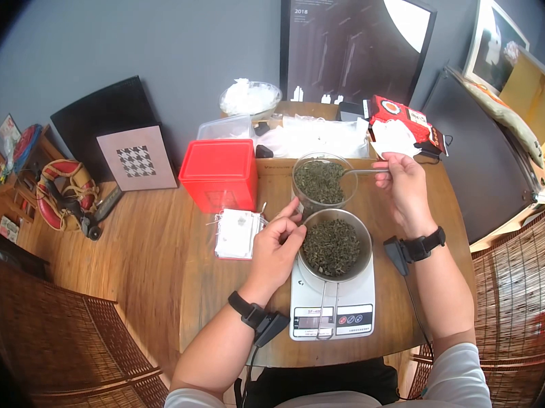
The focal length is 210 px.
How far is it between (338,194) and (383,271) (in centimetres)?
18.9

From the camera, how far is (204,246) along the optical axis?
396 millimetres

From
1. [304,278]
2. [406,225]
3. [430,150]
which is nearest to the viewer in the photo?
[406,225]

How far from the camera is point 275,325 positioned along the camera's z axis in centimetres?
30.1

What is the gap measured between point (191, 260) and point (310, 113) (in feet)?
1.663

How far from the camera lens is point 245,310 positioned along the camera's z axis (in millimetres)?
280

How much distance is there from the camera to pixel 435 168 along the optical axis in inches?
18.92

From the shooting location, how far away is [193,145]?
36.3cm

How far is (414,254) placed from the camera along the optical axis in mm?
264

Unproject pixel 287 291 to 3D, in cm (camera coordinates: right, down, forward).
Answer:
(2.6, 16.1, 35.9)

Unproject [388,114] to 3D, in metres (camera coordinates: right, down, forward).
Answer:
(0.284, -0.222, 0.429)

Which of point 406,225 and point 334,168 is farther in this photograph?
point 334,168

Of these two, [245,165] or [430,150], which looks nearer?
[245,165]

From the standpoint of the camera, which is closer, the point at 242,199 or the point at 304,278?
the point at 304,278

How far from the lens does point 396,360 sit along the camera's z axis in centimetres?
73.7

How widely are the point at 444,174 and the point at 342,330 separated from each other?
0.524m

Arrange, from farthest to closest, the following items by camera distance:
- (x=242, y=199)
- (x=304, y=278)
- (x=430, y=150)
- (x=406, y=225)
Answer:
(x=430, y=150) → (x=242, y=199) → (x=304, y=278) → (x=406, y=225)

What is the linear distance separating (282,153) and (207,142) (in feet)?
0.528

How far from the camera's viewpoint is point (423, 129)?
0.414 metres

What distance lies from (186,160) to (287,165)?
0.204m

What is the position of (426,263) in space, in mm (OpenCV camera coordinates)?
(234, 93, 248)

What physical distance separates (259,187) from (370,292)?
0.313 meters

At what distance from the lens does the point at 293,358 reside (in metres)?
0.291
